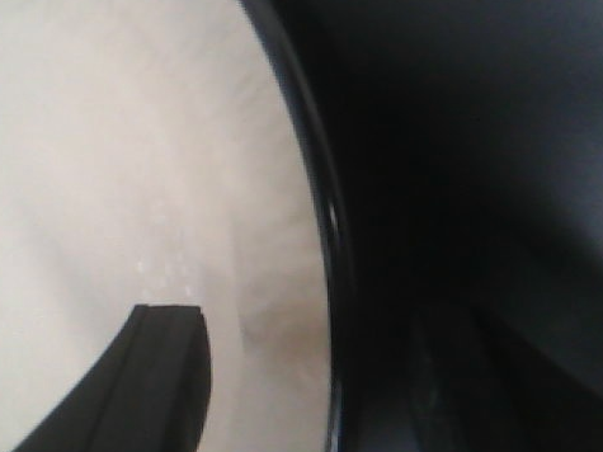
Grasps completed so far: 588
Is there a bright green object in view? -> No, there isn't.
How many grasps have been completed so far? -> 588 grasps
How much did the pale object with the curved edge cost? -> The photo doesn't show what it cost, so I can't tell.
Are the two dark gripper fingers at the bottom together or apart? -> The two fingers are apart, with a gap between them.
Hey, which is nearer the camera, the spot at pixel (65, 436) or the disk at pixel (67, 154)? -> The spot at pixel (65, 436)
Tell me how far into the scene the spot at pixel (334, 340) sits, measured from the camera. (Unit: cm) -> 11.8 cm
